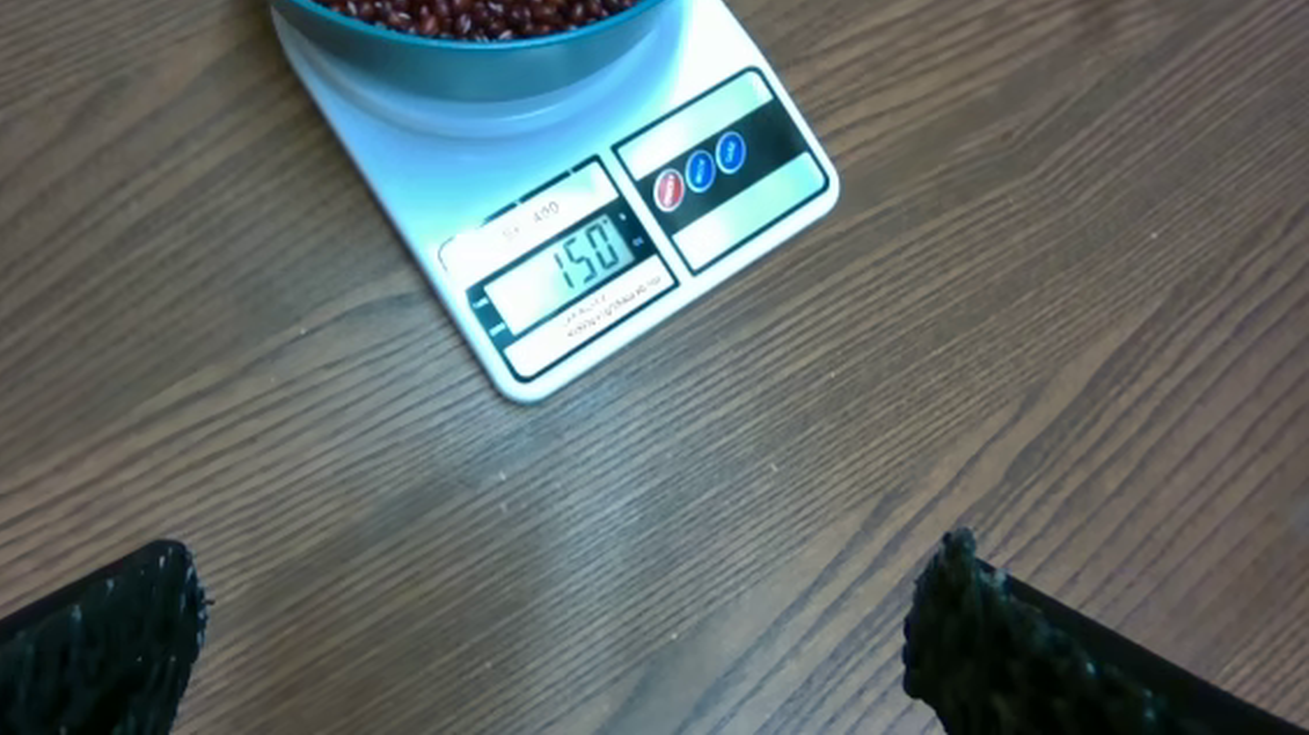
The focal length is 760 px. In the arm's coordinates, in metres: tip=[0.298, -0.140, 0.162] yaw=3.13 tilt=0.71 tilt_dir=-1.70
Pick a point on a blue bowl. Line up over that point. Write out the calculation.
Blue bowl: pixel (478, 63)
Spot straight below the gripper: (519, 539)
Gap right in the image ≈ -0.016 m
Gap up in the image ≈ 0.122 m
Image right, in the arm's axes = (cos(yaw), sin(yaw)) = (cos(3.13), sin(3.13)) = (-1.000, 0.012)
Image up, in the arm's axes = (-sin(yaw), cos(yaw)) = (-0.012, -1.000)
Move = gap right × image right + gap up × image up = -0.016 × (-1.000, 0.012) + 0.122 × (-0.012, -1.000) = (0.015, -0.122) m
Goal = tip + move = (0.298, -0.140) + (0.015, -0.122) = (0.313, -0.262) m
Length of the move = √(0.015² + (-0.122)²) = 0.123 m
Lined up to begin with (within 0.02 m)? 0.123 ≥ 0.02, so no
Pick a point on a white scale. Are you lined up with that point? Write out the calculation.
White scale: pixel (742, 188)
Spot straight below the gripper: (519, 539)
Gap right in the image ≈ 0.079 m
Gap up in the image ≈ 0.125 m
Image right, in the arm's axes = (cos(yaw), sin(yaw)) = (cos(3.13), sin(3.13)) = (-1.000, 0.012)
Image up, in the arm's axes = (-sin(yaw), cos(yaw)) = (-0.012, -1.000)
Move = gap right × image right + gap up × image up = 0.079 × (-1.000, 0.012) + 0.125 × (-0.012, -1.000) = (-0.081, -0.124) m
Goal = tip + move = (0.298, -0.140) + (-0.081, -0.124) = (0.217, -0.264) m
Length of the move = √((-0.081)² + (-0.124)²) = 0.148 m
Lined up (within 0.02 m)? 0.148 ≥ 0.02, so no
